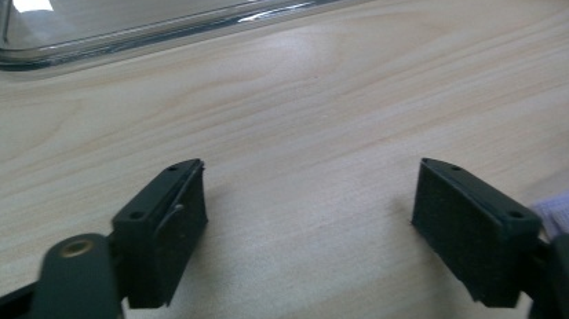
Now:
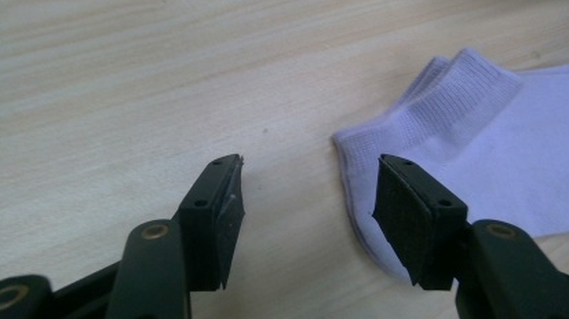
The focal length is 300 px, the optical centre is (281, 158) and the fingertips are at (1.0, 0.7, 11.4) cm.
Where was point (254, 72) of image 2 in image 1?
[416, 137]
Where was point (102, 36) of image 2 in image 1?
[263, 111]
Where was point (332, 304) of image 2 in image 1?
out of view
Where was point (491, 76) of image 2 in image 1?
out of view
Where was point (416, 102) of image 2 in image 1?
out of view
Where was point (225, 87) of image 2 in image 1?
[387, 154]
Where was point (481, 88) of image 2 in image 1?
out of view
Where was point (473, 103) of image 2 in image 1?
out of view
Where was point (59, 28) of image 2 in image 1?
[227, 107]
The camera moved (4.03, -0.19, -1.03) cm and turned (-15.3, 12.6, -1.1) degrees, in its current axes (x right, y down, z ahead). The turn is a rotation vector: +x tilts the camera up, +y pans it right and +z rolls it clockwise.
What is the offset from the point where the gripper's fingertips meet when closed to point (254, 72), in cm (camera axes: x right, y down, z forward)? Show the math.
In image 1: (416, 137)
Lens distortion: small
With the camera's turn undone = (416, 137) rotated by (15.3, -12.6, 1.1) degrees = (348, 59)
Shift in x = 348 - 254 = 94 px
Pixels from centre = 348 - 281 = 67 px
Depth = (focal length * move right - pixels from centre * move ahead) / shift = (300 * 4.03 - 67 * (-1.03)) / 94 = (1209 - (-69.01)) / 94 = 1278.01 / 94 = 13.6 cm
Right of the camera = (x - centre x) * depth / focal length = (254 - 281) * 13.6 / 300 = -1.2 cm
Down from the camera = (y - centre y) * depth / focal length = (72 - 158) * 13.6 / 300 = -3.9 cm
Offset = (right, down, depth) - fingertips = (-1.2, -3.9, 13.6) - (1.0, 0.7, 11.4) = (-2.2, -4.6, 2.2) cm
Between the fingers? no
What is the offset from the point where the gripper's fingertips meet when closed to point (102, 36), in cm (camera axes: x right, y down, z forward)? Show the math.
In image 1: (263, 111)
Lens distortion: small
With the camera's turn undone = (263, 111) rotated by (15.3, -12.6, 1.1) degrees = (192, 18)
Shift in x = 192 - 102 = 90 px
Pixels from centre = 192 - 281 = -89 px
Depth = (focal length * move right - pixels from centre * move ahead) / shift = (300 * 4.03 - (-89) * (-1.03)) / 90 = (1209 - 91.67) / 90 = 1117.33 / 90 = 12.4 cm
Right of the camera = (x - centre x) * depth / focal length = (102 - 281) * 12.4 / 300 = -7.4 cm
Down from the camera = (y - centre y) * depth / focal length = (36 - 158) * 12.4 / 300 = -5.0 cm
Offset = (right, down, depth) - fingertips = (-7.4, -5.0, 12.4) - (1.0, 0.7, 11.4) = (-8.4, -5.7, 1.0) cm
Between the fingers? no
